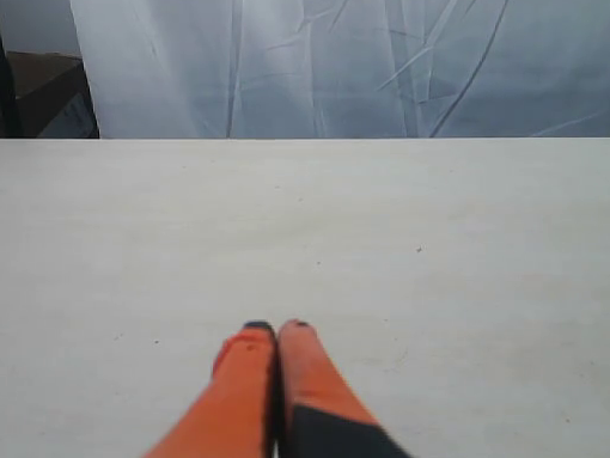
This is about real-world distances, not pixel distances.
| the spot at pixel column 418, row 292–the spot at pixel column 415, row 63 distance | 43 centimetres. |
| the spot at pixel column 424, row 391 distance to camera | 37 centimetres. |
| the spot at pixel column 211, row 110 distance from lens | 81 centimetres. |
| camera-to-spot at pixel column 568, row 419 distance | 35 centimetres. |
